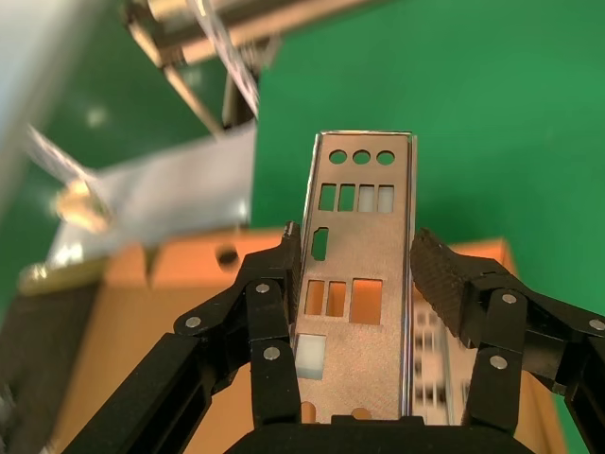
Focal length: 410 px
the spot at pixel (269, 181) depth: 21.1 inches
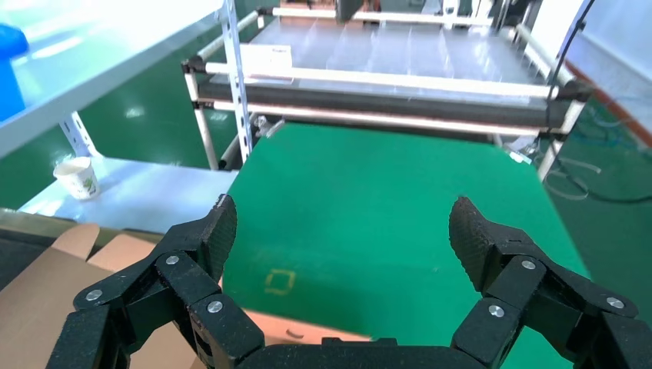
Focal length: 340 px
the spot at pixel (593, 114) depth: 93.4 inches
